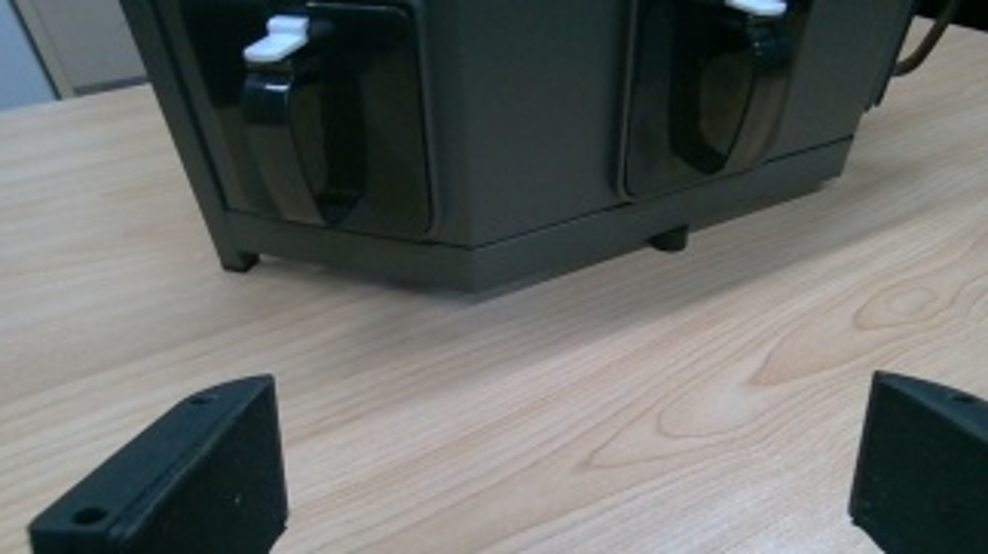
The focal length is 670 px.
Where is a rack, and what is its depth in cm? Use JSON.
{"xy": [521, 136], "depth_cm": 19.7}
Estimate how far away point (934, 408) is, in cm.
8.1
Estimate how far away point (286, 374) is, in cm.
21.0
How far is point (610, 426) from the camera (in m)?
0.19
